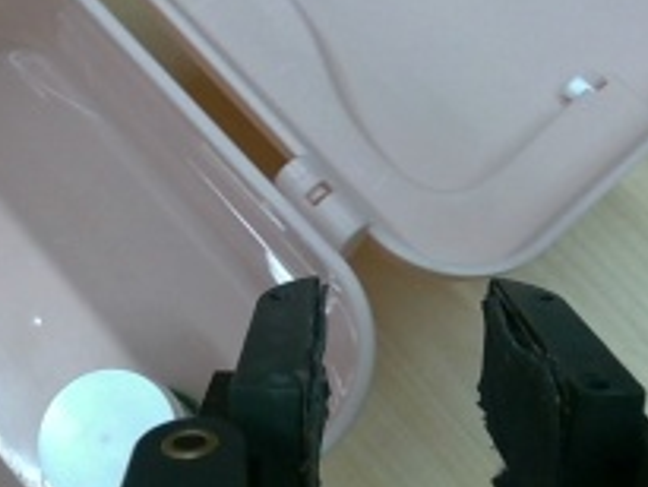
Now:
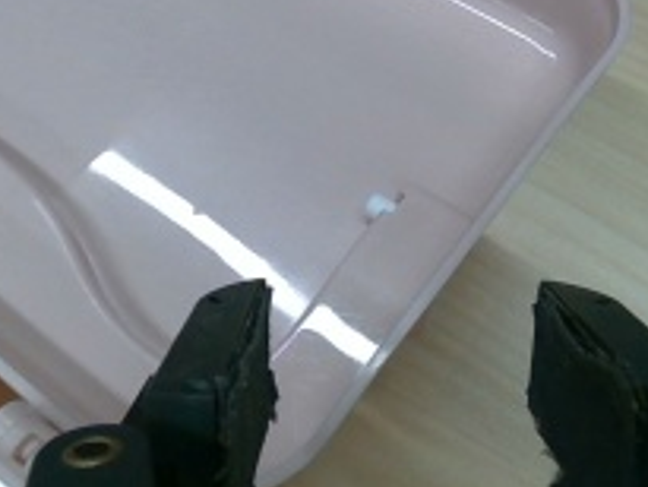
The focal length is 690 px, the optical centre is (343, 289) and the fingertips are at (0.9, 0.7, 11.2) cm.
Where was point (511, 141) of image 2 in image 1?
out of view
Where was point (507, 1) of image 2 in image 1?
out of view
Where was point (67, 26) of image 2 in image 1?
out of view
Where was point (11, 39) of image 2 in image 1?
out of view
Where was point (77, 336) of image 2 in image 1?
[323, 131]
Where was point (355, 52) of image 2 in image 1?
out of view
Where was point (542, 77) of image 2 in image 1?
out of view
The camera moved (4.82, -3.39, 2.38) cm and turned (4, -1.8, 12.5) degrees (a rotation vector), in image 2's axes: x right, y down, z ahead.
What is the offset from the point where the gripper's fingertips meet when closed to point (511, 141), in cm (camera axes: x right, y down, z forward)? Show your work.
In image 1: out of view, so can't triangulate
Depth ≈ 16.4 cm
Right of the camera = (x - centre x) × depth / focal length = (511 - 343) × 16.4 / 690 = 4.0 cm
Down from the camera = (y - centre y) × depth / focal length = (141 - 289) × 16.4 / 690 = -3.5 cm
From the fingertips = (right, down, depth) - fingertips = (4.0, -3.5, 16.4) - (0.9, 0.7, 11.2) = (3.1, -4.2, 5.2) cm
Between the fingers? no
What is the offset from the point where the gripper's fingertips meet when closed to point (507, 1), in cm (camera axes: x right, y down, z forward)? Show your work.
In image 1: out of view, so can't triangulate
Depth ≈ 18.0 cm
Right of the camera = (x - centre x) × depth / focal length = (507 - 343) × 18.0 / 690 = 4.3 cm
Down from the camera = (y - centre y) × depth / focal length = (1 - 289) × 18.0 / 690 = -7.5 cm
From the fingertips = (right, down, depth) - fingertips = (4.3, -7.5, 18.0) - (0.9, 0.7, 11.2) = (3.4, -8.2, 6.8) cm
Between the fingers? no
